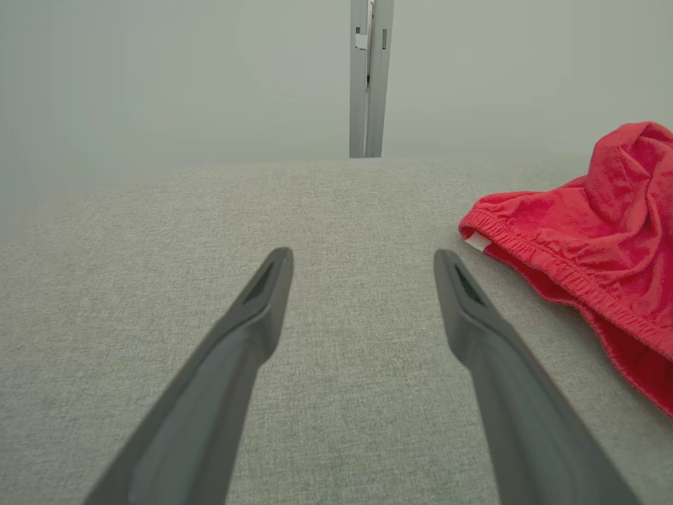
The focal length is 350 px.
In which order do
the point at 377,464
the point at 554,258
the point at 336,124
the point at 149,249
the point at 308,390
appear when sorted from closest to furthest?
1. the point at 377,464
2. the point at 308,390
3. the point at 554,258
4. the point at 149,249
5. the point at 336,124

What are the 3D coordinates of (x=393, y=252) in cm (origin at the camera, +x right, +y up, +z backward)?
(4.7, 0.1, -27.8)

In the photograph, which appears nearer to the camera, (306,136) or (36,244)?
(36,244)

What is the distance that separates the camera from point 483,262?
0.872 ft

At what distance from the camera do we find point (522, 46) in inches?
26.57

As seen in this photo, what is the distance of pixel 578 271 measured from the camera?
8.15 inches

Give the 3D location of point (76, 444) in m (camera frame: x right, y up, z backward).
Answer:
(-0.130, -0.096, -0.173)

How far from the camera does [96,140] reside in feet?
2.281

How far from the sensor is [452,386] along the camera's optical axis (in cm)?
19.2

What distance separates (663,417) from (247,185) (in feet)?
1.269

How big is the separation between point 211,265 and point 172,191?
154 millimetres

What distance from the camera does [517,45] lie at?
672mm

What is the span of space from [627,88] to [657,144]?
740 millimetres

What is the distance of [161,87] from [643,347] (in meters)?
0.788

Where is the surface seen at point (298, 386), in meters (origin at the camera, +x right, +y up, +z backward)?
(-0.021, -0.074, -0.193)

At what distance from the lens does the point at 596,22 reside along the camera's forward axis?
66.0cm

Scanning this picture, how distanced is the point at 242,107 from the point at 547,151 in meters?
0.738

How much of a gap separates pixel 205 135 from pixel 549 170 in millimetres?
638

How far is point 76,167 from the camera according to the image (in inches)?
28.42

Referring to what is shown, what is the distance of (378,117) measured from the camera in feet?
2.416

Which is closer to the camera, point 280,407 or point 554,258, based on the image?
point 280,407

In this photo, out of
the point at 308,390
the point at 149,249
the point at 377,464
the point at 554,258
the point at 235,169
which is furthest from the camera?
the point at 235,169

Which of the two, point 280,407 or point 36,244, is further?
point 36,244
